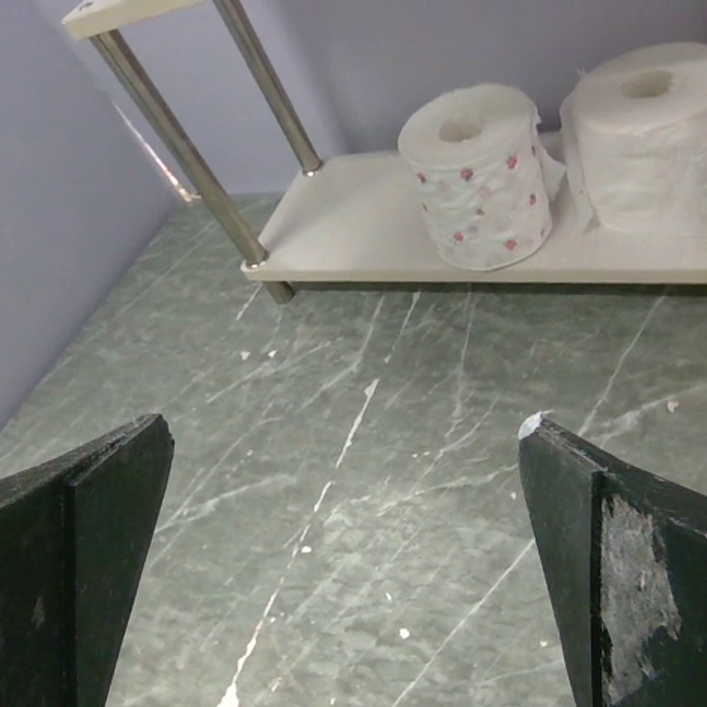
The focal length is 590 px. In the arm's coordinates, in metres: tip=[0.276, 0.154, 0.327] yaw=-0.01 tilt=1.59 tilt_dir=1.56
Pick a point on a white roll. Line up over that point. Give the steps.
White roll: at (477, 158)
Where the gripper would land: (549, 684)
Gap right in the picture ≈ 0.036 m (measured parallel to the ground, though from here the point appears left of the landing spot)
Gap up in the picture ≈ 0.313 m
Picture right, in the arm's axes = (cos(yaw), sin(yaw)) = (cos(-0.01), sin(-0.01)) = (1.000, -0.010)
Picture up, in the arm's axes = (-sin(yaw), cos(yaw)) = (0.010, 1.000)
Move = gap right × picture right + gap up × picture up = 0.036 × (1.000, -0.010) + 0.313 × (0.010, 1.000) = (0.039, 0.313) m
New position = tip + move = (0.276, 0.154) + (0.039, 0.313) = (0.315, 0.467) m
Length of the move = √(0.039² + 0.313²) = 0.315 m
Already lined up (within 0.02 m)? 0.315 ≥ 0.02, so no
